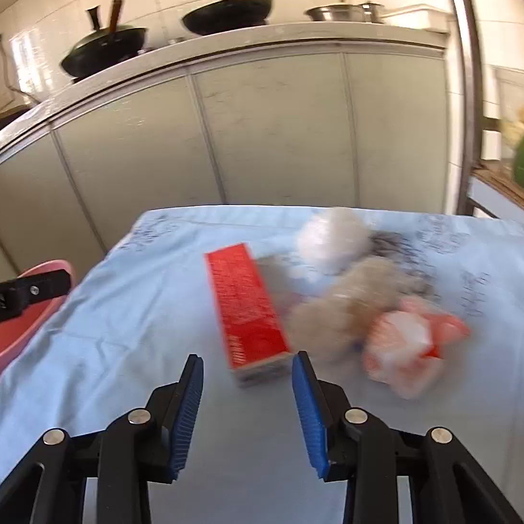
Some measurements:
Would you say the red carton is wider than 8 centimetres? Yes or no?
No

Farther one, the red-and-white wrapper or the red carton?
The red carton

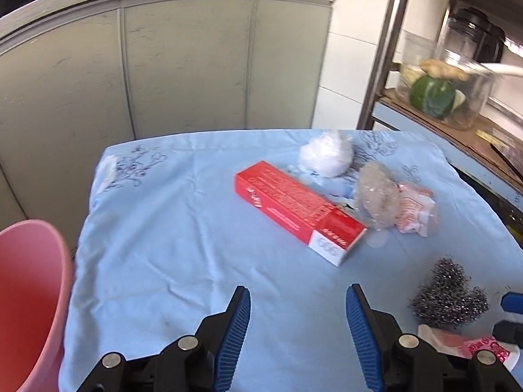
Would you say the white wad is wider than 4 centimetres? Yes or no?
Yes

Farther one, the white wad or the red carton?
The white wad

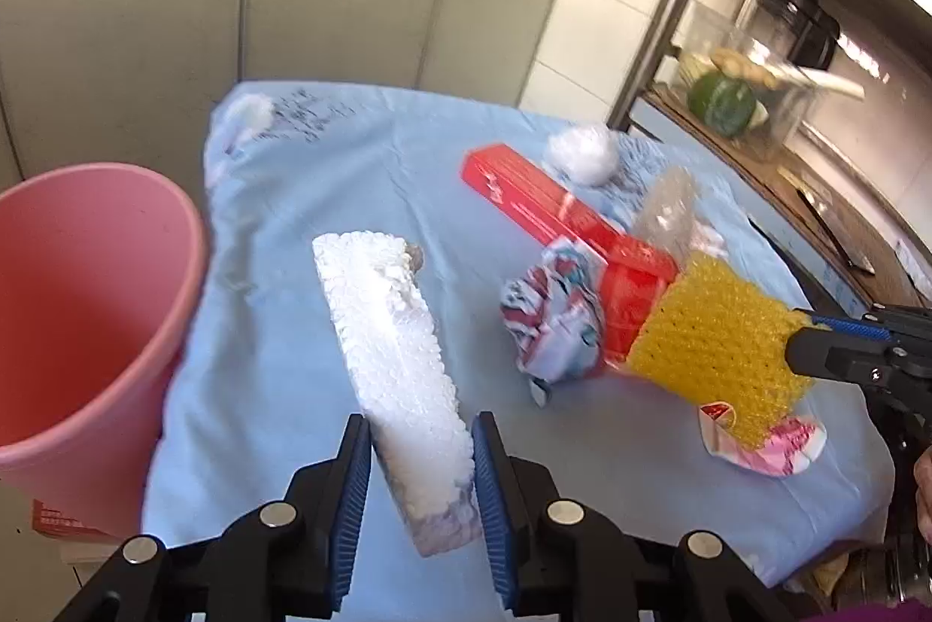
Would you say the white foam block is wider than 1 centimetre? Yes or no?
Yes

Farther one, the white fluffy wad or the white foam block?
The white fluffy wad

